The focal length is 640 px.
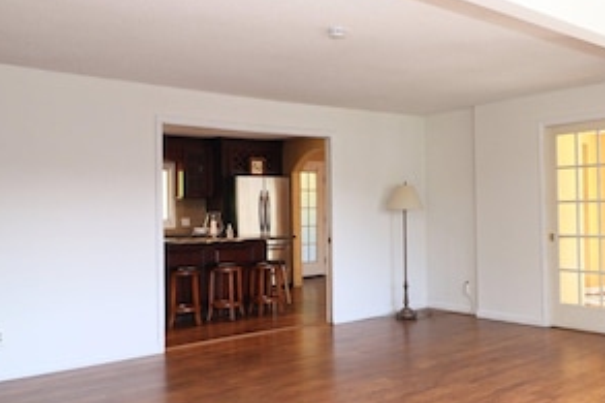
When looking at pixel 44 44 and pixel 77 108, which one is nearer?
pixel 44 44

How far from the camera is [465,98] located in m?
6.53

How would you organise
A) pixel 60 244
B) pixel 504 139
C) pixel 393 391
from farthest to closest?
1. pixel 504 139
2. pixel 60 244
3. pixel 393 391

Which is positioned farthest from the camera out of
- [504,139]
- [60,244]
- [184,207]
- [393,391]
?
[184,207]

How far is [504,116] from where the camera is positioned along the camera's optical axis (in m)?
6.67

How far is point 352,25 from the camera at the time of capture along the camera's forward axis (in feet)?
13.3

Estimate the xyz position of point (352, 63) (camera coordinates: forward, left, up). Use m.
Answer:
(5.05, -0.41, 1.07)

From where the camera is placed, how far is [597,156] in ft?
19.2

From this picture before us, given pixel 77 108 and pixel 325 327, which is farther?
pixel 325 327

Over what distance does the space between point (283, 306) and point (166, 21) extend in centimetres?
521

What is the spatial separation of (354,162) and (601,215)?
283 centimetres

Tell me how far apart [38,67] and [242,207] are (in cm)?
472

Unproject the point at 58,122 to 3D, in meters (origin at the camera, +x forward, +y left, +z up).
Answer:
(5.68, 1.91, 0.63)

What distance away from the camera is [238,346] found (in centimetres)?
626

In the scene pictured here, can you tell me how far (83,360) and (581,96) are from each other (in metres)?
5.04

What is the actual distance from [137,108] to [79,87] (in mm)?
481

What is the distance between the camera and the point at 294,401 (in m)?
4.28

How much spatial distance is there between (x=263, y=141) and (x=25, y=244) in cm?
540

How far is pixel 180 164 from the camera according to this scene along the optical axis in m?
9.90

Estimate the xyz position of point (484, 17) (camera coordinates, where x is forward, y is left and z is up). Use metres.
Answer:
(3.70, -1.08, 1.09)

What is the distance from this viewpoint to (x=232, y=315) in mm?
7946

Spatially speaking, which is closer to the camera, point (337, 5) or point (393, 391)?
point (337, 5)

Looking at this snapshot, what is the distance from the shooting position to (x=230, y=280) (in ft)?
26.2
